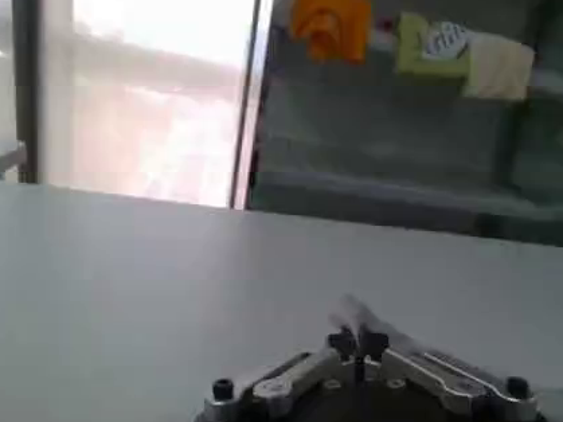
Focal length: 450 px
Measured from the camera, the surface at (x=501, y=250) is 603 mm away.
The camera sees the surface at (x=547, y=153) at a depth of 1341 mm.
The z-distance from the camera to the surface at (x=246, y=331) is 324 mm.
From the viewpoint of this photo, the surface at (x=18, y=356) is 268 mm away.
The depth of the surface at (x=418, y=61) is 1058 mm.
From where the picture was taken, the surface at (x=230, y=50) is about 1539 mm away.
